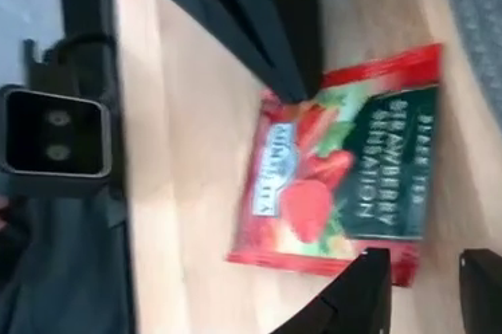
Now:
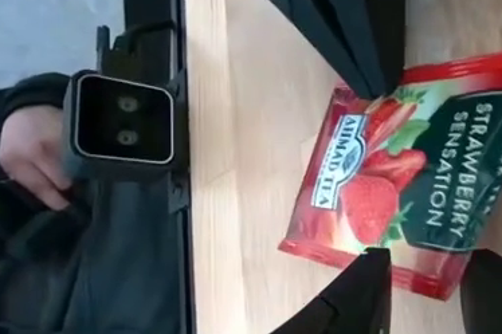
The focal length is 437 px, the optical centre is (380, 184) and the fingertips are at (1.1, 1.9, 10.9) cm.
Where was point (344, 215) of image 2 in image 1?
[284, 219]
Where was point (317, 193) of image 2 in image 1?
[257, 202]
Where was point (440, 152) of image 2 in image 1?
[364, 149]
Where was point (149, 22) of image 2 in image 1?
[82, 33]
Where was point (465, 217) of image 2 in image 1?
[392, 206]
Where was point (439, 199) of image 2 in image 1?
[368, 193]
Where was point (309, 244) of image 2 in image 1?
[254, 251]
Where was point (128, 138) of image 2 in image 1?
[59, 153]
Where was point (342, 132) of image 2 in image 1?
[275, 141]
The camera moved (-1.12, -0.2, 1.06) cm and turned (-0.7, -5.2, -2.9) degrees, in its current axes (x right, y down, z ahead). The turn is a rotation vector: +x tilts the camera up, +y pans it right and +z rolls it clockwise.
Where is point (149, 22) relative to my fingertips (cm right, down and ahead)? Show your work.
In image 1: (82, 33)
Lens distortion: small
Corrected for the turn = (82, 33) rotated by (0.7, 5.2, 2.9) degrees = (143, 22)
Parallax in x = 143 − 149 = -6 px, too small to triangulate
Depth by eye ≈ 26.3 cm
Right of the camera ≈ -14.1 cm
Down from the camera ≈ -9.9 cm
Offset = (right, down, depth) − fingertips = (-14.1, -9.9, 26.3) − (1.1, 1.9, 10.9) = (-15.2, -11.8, 15.4) cm
If I closed now, would that point be between the fingertips? no
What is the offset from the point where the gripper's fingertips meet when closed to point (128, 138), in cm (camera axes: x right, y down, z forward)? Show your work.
In image 1: (59, 153)
Lens distortion: small
Corrected for the turn = (59, 153) rotated by (0.7, 5.2, 2.9) degrees = (118, 135)
Parallax in x = 118 − 128 = -10 px
Pixels from centre = 118 − 380 = -262 px
Depth = (focal length × move right − pixels from centre × move ahead) ÷ parallax = (437 × (-1.12) − (-262) × 1.06) ÷ (-10) = (-489.44 − (-277.72)) ÷ (-10) = -211.72 ÷ (-10) = 21.2 cm
Right of the camera = (x − centre x) × depth ÷ focal length = (128 − 380) × 21.2 ÷ 437 = -12.2 cm
Down from the camera = (y − centre y) × depth ÷ focal length = (138 − 184) × 21.2 ÷ 437 = -2.2 cm
Offset = (right, down, depth) − fingertips = (-12.2, -2.2, 21.2) − (1.1, 1.9, 10.9) = (-13.3, -4.1, 10.3) cm
If I closed now, would that point be between the fingertips? no
